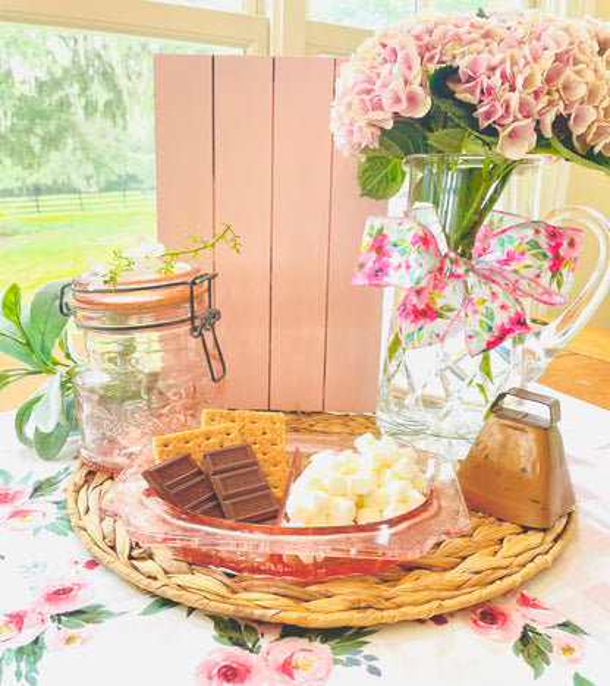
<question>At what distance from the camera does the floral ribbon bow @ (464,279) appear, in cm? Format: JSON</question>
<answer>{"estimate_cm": 70.3}</answer>
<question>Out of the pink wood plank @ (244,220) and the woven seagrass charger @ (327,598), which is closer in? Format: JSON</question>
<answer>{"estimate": "woven seagrass charger"}</answer>
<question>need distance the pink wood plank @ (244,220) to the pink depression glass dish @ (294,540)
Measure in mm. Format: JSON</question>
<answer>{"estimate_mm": 345}</answer>
